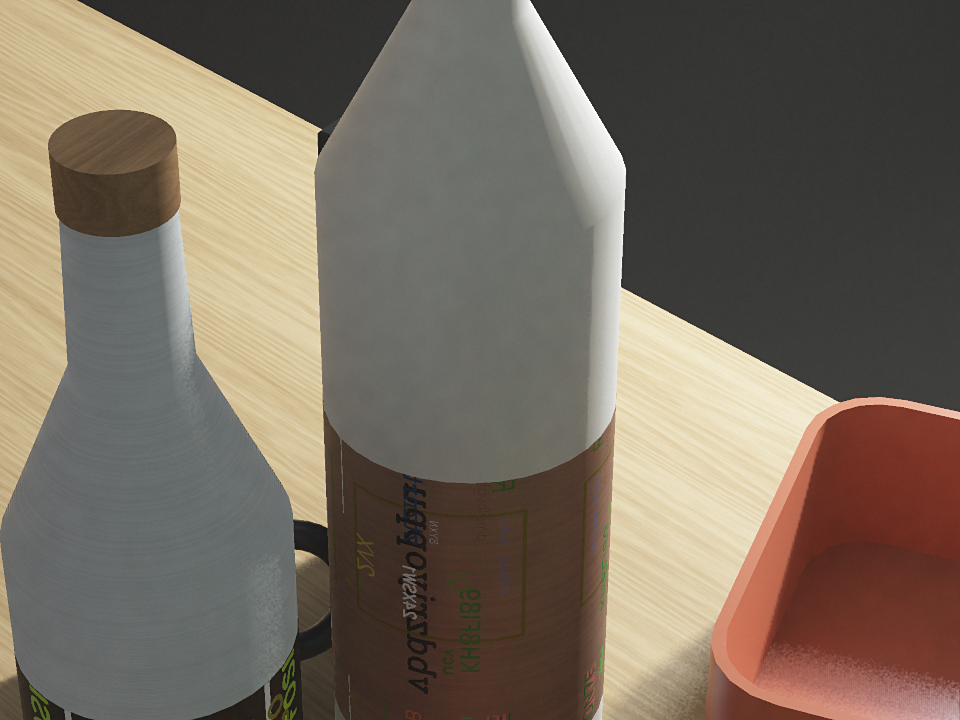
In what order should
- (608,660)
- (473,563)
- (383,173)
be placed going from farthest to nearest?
(608,660)
(473,563)
(383,173)

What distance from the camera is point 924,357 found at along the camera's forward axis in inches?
91.47

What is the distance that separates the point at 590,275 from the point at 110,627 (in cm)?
16.8

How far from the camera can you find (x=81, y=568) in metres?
0.635

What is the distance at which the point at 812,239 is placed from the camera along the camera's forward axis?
8.151 ft

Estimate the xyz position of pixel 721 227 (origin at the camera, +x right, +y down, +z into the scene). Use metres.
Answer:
(0.236, -0.130, 2.501)

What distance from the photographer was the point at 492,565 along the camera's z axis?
74.9 cm

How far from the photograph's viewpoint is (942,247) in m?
2.474

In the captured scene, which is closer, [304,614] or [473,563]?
[473,563]

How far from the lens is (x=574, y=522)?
75.6 centimetres

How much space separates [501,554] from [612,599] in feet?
0.611

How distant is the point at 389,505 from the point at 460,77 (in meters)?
0.135

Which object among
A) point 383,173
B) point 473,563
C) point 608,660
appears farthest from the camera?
point 608,660

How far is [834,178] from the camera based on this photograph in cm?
257.7

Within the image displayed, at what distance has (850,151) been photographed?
2.621 m

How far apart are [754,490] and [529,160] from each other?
1.061 feet

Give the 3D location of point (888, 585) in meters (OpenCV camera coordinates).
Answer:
(0.148, 0.082, 0.929)

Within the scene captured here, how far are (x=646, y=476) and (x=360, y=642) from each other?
228 millimetres

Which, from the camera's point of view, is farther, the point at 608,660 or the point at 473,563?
the point at 608,660

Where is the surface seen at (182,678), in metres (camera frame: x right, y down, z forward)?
(-0.076, 0.081, 0.649)

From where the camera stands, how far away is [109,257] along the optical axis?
23.69 inches

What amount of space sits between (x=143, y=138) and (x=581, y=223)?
0.144m

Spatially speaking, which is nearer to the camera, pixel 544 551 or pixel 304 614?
pixel 544 551
